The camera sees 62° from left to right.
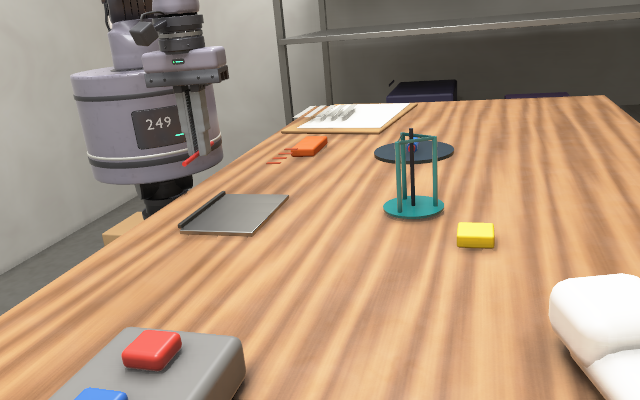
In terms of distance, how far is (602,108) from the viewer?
150.4 centimetres

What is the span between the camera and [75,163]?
3059 mm

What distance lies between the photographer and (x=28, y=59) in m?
2.732

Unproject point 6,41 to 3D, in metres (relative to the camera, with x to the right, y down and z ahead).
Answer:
(-1.520, -0.769, 2.604)

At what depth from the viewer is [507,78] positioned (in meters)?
2.790

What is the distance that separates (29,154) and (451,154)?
2.370m

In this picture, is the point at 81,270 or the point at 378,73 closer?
the point at 81,270

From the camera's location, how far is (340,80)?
9.942 feet

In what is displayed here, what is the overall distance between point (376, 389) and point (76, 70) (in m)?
3.086

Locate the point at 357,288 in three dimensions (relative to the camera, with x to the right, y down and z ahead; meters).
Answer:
(0.046, 0.109, 0.659)

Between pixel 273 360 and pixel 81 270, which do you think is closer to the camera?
pixel 273 360

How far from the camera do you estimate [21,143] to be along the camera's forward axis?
106.15 inches

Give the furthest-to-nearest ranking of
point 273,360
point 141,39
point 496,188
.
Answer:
1. point 496,188
2. point 141,39
3. point 273,360

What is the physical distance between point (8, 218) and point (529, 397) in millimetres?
2759

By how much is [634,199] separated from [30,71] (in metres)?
2.816

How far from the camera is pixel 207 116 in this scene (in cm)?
80.6

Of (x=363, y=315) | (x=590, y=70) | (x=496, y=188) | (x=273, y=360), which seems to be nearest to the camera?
(x=273, y=360)

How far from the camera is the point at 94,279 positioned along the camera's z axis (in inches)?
29.41

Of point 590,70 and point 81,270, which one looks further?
point 590,70

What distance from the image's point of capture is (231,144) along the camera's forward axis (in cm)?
335.4

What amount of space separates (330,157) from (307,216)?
0.376 m

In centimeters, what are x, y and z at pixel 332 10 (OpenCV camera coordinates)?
(6.8, -102.7, 291.1)

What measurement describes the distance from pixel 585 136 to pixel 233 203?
826 millimetres
